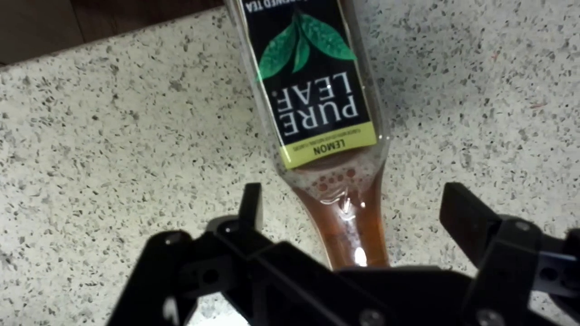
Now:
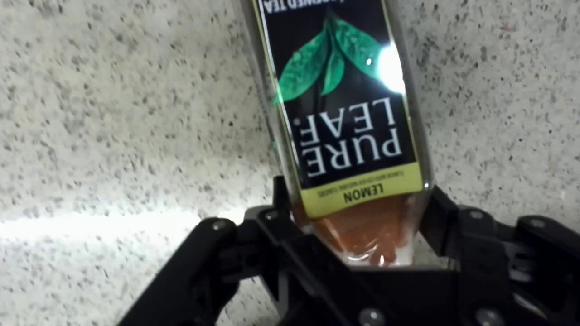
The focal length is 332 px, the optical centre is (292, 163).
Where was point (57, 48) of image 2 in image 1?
hidden
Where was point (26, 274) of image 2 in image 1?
out of view
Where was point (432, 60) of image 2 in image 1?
[476, 160]
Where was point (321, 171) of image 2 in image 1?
moved
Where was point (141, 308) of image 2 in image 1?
on the gripper
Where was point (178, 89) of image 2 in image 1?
hidden
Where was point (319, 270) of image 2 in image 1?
on the gripper
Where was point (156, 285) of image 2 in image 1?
on the gripper
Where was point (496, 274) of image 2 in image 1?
on the gripper
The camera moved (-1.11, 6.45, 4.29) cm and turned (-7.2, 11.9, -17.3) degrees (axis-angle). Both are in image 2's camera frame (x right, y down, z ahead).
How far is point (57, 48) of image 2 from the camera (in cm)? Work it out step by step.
Same point in image 1: hidden, so can't triangulate
Depth ≈ 16.5 cm
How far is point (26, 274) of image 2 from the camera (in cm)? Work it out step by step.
Same point in image 1: out of view, so can't triangulate
Depth ≈ 18.3 cm
